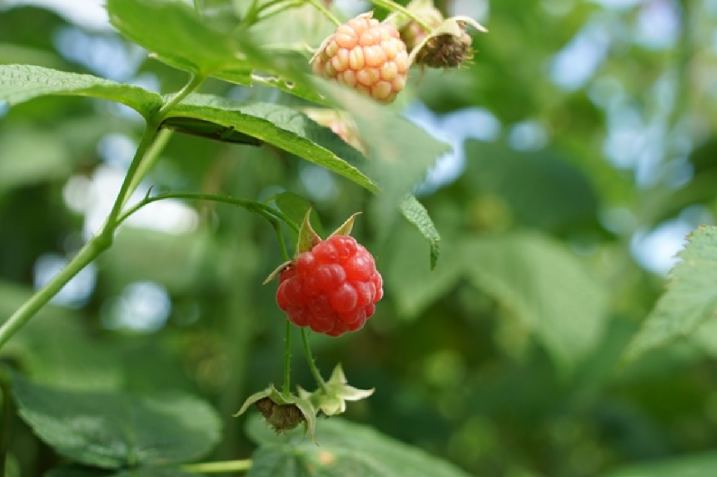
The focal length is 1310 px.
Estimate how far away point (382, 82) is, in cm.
24.8
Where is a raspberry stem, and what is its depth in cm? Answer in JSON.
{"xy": [289, 326], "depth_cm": 24.5}
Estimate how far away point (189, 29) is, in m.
0.201
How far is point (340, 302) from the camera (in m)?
0.234
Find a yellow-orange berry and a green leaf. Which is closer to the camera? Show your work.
Yellow-orange berry: pixel (365, 58), depth ≈ 24.4 cm
Green leaf: pixel (279, 132), depth ≈ 22.2 cm
Comparison: 22.2 < 24.4
Closer to the camera: green leaf
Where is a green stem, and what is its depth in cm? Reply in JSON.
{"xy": [214, 198], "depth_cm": 23.0}
